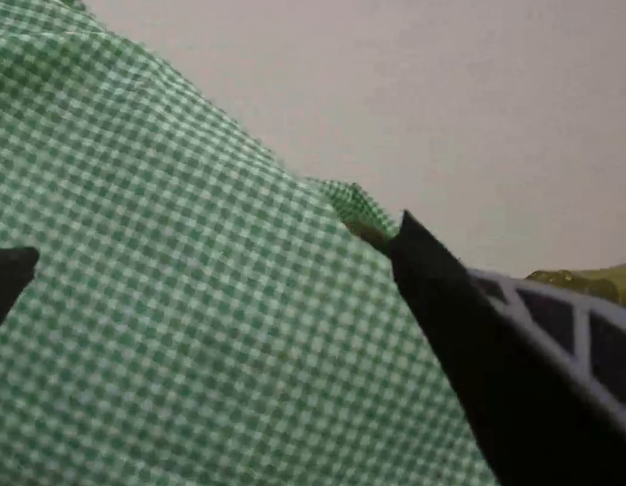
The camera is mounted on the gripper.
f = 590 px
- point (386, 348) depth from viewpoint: 23.3 centimeters
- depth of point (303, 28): 60.0 centimeters
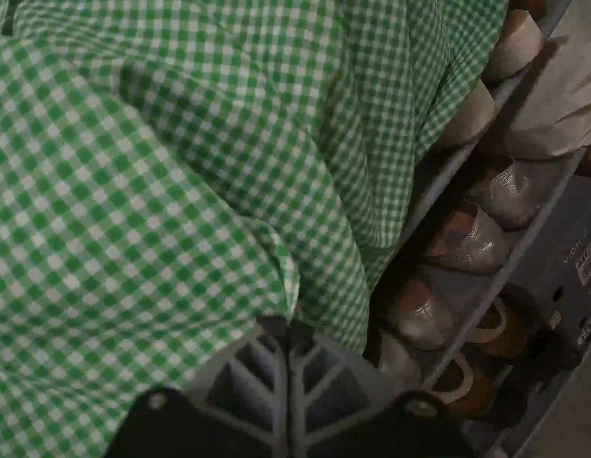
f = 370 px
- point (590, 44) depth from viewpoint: 39.8 centimeters
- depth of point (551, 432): 65.7 centimeters
